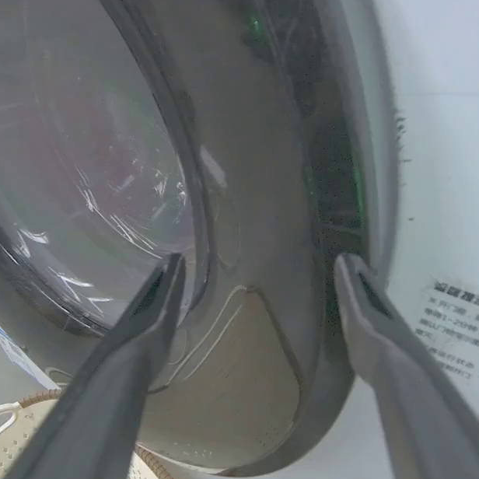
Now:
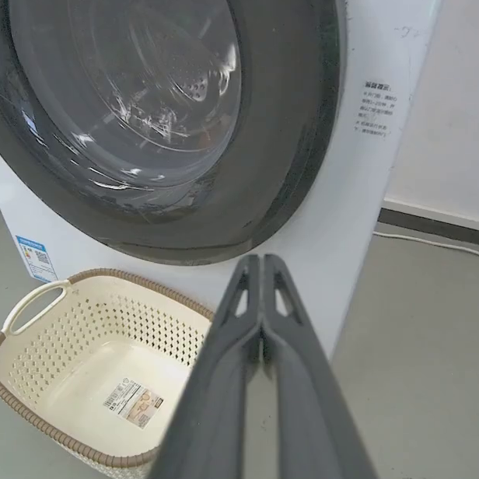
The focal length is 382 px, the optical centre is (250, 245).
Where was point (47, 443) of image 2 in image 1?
out of view
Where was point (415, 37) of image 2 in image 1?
out of view
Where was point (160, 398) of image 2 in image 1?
out of view
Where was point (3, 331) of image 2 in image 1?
out of view
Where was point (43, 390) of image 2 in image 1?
out of view
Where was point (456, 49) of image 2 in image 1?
out of view
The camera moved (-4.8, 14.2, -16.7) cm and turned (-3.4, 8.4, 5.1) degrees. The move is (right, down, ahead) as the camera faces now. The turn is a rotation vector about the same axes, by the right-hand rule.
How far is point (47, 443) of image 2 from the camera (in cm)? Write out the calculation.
Same point in image 1: out of view, so can't triangulate
Depth ≈ 55.2 cm
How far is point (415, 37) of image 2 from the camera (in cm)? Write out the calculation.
Same point in image 1: out of view, so can't triangulate
Depth ≈ 29.7 cm
